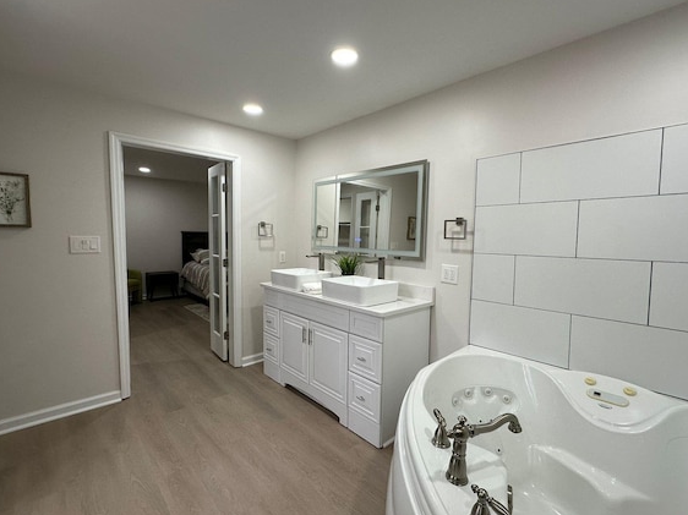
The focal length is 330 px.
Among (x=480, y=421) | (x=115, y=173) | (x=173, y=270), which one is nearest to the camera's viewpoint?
(x=480, y=421)

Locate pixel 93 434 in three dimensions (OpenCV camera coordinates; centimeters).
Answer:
(-160, 114, 217)

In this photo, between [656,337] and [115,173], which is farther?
[115,173]

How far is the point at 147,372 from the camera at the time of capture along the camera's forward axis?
307 centimetres

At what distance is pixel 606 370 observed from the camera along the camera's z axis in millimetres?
1537

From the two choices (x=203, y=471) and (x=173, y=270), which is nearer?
(x=203, y=471)

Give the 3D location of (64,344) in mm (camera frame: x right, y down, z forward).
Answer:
(-1949, 606, 2370)

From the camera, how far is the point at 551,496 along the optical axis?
138 centimetres

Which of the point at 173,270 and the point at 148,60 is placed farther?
the point at 173,270

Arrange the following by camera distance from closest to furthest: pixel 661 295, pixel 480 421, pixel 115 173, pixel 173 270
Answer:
pixel 661 295 < pixel 480 421 < pixel 115 173 < pixel 173 270

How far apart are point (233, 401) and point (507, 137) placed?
104 inches

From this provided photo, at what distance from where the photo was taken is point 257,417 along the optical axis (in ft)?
7.72

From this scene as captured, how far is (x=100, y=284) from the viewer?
248 centimetres

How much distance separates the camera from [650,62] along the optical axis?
1.38 m

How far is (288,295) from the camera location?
2714mm

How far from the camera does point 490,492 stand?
973 mm

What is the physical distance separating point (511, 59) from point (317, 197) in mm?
1917

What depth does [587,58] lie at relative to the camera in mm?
1554

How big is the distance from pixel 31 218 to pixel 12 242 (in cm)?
18

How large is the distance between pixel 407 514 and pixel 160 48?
2.36 metres

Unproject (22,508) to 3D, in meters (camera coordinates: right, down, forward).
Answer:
(-1.50, 1.17, 1.60)

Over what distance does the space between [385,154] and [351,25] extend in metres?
1.09

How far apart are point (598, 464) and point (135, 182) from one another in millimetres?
7103
